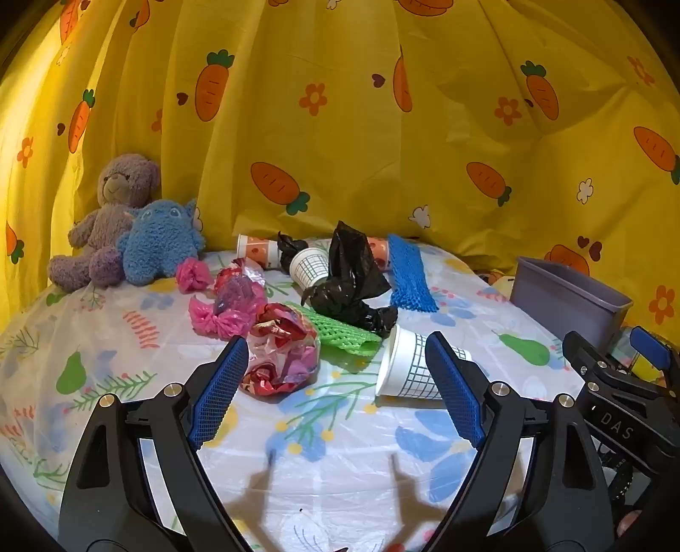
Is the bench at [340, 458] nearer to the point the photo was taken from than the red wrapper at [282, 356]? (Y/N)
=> Y.
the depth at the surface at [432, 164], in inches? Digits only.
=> 22.1
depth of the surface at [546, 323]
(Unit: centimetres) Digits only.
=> 31.0
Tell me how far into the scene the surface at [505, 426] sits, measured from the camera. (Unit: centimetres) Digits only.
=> 5.0
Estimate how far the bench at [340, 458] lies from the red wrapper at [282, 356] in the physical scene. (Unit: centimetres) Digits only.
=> 10.3
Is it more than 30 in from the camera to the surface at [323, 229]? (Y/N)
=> N.
